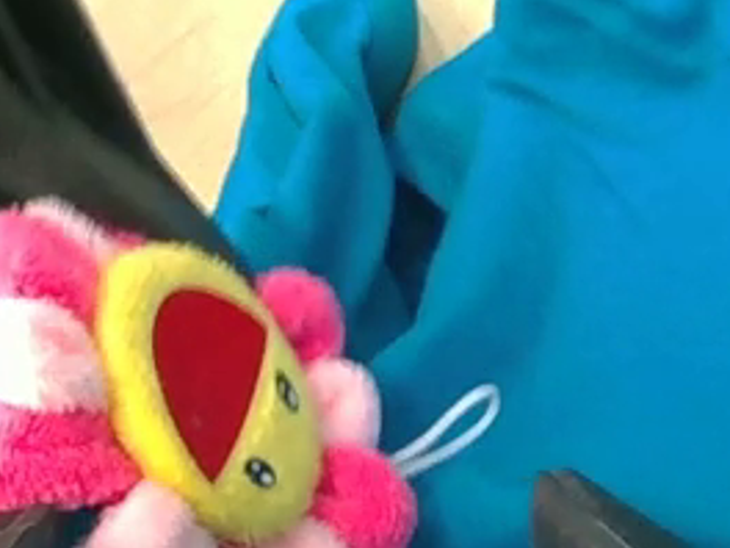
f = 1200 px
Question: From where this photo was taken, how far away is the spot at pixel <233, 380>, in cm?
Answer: around 15.2 cm

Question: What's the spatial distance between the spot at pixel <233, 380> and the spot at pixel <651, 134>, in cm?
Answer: around 12.7 cm

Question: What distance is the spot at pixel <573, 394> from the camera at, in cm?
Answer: around 24.9 cm

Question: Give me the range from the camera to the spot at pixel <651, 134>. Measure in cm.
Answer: around 24.6 cm

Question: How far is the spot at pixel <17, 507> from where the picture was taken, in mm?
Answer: around 126 mm

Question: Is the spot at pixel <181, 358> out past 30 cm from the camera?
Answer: no

